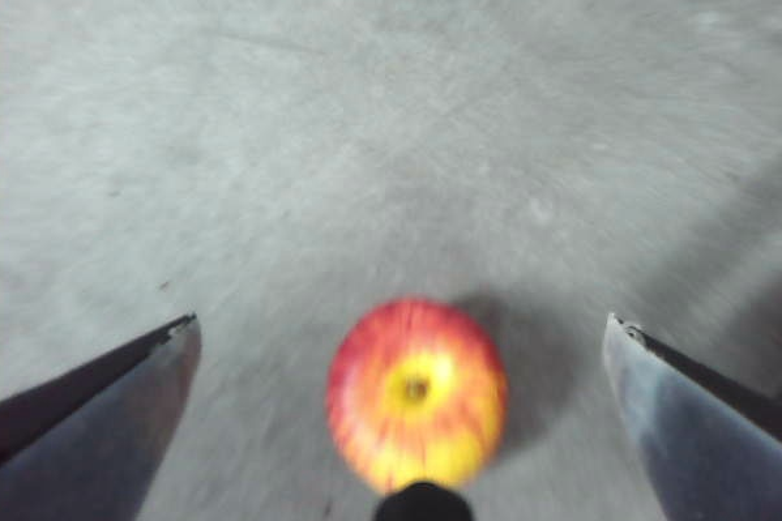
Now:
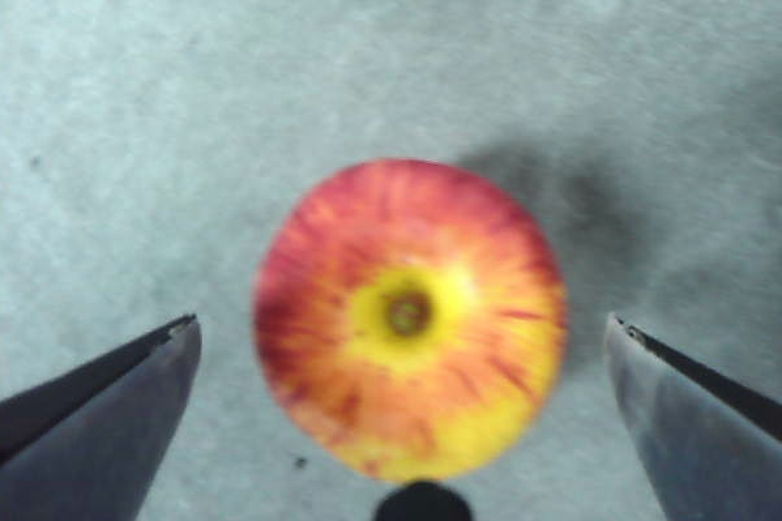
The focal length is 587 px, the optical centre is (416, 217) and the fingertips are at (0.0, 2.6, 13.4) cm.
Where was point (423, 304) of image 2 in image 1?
[424, 385]
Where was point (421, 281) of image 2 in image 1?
[424, 368]
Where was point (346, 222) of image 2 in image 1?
[387, 331]
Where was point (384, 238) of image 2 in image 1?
[406, 342]
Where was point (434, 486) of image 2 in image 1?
[432, 485]
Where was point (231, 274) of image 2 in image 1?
[294, 369]
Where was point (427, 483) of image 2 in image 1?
[426, 483]
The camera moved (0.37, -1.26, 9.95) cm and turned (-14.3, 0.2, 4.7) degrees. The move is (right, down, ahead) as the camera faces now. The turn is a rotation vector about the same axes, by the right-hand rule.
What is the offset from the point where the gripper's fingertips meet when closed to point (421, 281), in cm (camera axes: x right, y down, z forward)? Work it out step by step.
In image 1: (424, 368)
Lens distortion: small
Corrected for the turn = (424, 368) rotated by (14.3, -0.2, -4.7) degrees = (428, 217)
Shift in y = 217 - 281 = -64 px
Pixels from centre = 217 - 217 = 0 px
Depth = (focal length * move down - pixels from centre * move ahead) / shift = (587 * (-1.26) - 0 * 9.95) / (-64) = (-739.62 - 0) / (-64) = -739.62 / (-64) = 11.6 cm
Right of the camera = (x - centre x) * depth / focal length = (421 - 416) * 11.6 / 587 = 0.1 cm
Down from the camera = (y - centre y) * depth / focal length = (281 - 217) * 11.6 / 587 = 1.3 cm
From the fingertips = (right, down, depth) - fingertips = (0.1, 1.3, 11.6) - (0.0, 2.6, 13.4) = (0.1, -1.3, -1.8) cm
Between the fingers? no
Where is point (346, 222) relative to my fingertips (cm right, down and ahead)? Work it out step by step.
In image 1: (387, 331)
Lens distortion: small
Corrected for the turn = (387, 331) rotated by (14.3, -0.2, -4.7) degrees = (389, 185)
Shift in x = 389 - 346 = 43 px
Pixels from centre = 389 - 416 = -27 px
Depth = (focal length * move right - pixels from centre * move ahead) / shift = (587 * 0.37 - (-27) * 9.95) / 43 = (217.19 - (-268.65)) / 43 = 485.84 / 43 = 11.3 cm
Right of the camera = (x - centre x) * depth / focal length = (346 - 416) * 11.3 / 587 = -1.3 cm
Down from the camera = (y - centre y) * depth / focal length = (222 - 217) * 11.3 / 587 = 0.1 cm
From the fingertips = (right, down, depth) - fingertips = (-1.3, 0.1, 11.3) - (0.0, 2.6, 13.4) = (-1.3, -2.5, -2.1) cm
Between the fingers? no
